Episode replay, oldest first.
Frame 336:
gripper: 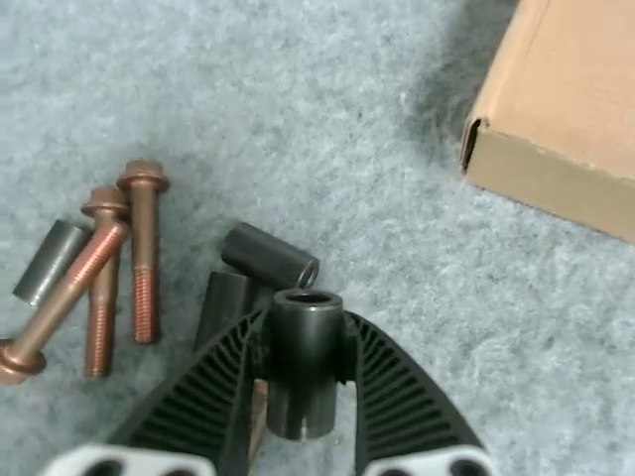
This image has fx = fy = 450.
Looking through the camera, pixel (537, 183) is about 147 mm away.
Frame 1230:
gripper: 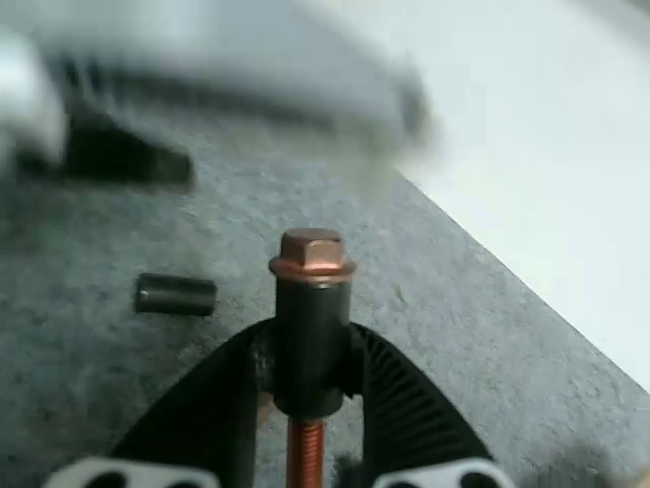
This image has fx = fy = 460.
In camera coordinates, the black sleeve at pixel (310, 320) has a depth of 109 mm.
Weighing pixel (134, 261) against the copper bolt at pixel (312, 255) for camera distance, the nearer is the copper bolt at pixel (312, 255).
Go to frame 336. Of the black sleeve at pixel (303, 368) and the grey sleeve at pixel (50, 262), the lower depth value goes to the black sleeve.
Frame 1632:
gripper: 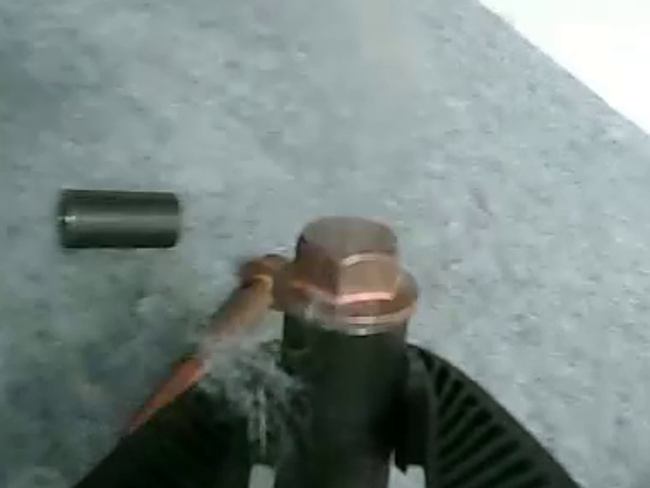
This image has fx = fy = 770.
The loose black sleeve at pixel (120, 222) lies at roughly 230 mm from the camera.
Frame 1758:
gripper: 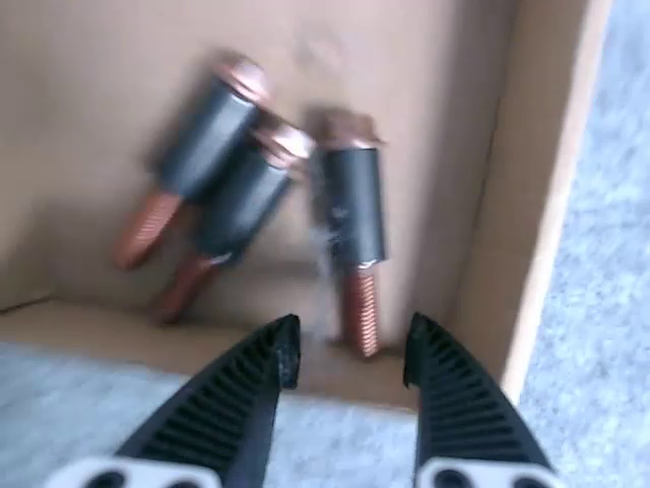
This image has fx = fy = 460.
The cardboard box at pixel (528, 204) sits 120 mm from the camera.
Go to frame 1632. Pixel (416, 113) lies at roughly 349 mm from the camera.
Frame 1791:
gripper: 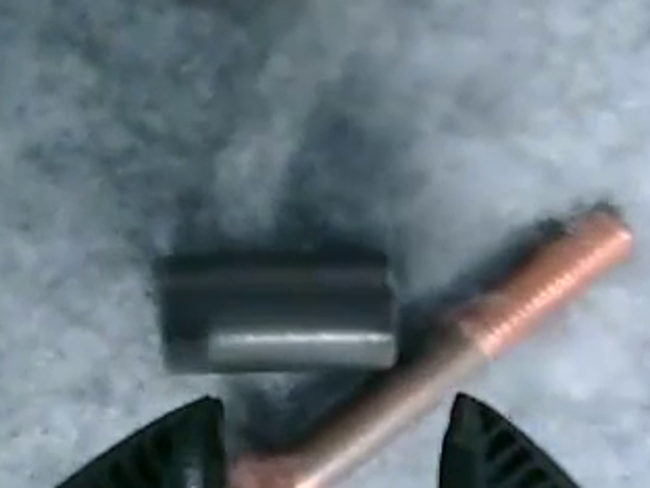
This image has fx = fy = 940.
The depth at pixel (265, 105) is 138 mm.
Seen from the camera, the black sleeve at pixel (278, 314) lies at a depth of 131 mm.
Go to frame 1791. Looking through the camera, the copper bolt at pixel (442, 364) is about 140 mm away.
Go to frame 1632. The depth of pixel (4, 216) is 229 mm.
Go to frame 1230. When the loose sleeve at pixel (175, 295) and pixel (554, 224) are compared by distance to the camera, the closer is the loose sleeve at pixel (175, 295).
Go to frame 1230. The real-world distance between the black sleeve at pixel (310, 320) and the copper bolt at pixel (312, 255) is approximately 15 mm.
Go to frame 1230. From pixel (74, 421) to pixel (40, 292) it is 56 mm.
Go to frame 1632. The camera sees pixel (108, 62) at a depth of 288 mm.
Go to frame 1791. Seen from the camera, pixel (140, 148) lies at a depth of 138 mm.
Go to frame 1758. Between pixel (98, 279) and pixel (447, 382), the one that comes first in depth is pixel (447, 382).
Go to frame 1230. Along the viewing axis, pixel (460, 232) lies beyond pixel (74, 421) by 272 mm.
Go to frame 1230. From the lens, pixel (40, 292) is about 185 mm away.
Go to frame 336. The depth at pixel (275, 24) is 209 mm.
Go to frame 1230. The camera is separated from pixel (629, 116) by 349 mm.
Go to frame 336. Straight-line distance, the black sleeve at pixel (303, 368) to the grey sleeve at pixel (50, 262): 118 mm.
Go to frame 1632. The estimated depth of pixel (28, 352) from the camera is 207 mm.
